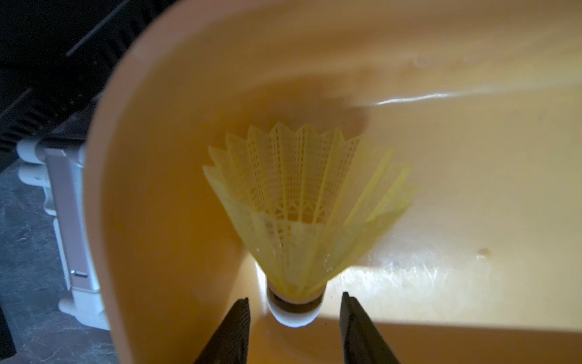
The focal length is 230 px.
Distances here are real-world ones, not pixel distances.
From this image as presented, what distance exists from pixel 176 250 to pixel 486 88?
0.121 metres

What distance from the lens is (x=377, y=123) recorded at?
0.094 m

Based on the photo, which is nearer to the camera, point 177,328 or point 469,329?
point 177,328

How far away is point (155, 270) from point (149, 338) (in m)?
0.017

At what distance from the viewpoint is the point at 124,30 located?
90 millimetres

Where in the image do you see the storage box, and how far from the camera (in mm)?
(466, 189), 94 mm

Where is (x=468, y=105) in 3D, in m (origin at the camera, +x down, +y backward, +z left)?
(-0.028, -0.086, -0.069)

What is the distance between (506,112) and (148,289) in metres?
0.133

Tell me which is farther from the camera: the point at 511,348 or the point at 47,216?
the point at 47,216

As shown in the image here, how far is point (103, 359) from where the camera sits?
0.168 m

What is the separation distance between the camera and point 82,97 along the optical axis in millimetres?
115

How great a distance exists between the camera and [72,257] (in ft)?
0.376

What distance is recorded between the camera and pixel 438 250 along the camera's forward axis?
10.2 cm

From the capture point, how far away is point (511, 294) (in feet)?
0.329

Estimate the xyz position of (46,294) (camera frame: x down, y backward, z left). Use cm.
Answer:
(7.4, -16.4, 17.1)

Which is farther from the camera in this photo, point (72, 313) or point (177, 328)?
point (72, 313)

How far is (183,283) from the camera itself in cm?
7.6

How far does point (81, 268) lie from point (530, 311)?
212mm
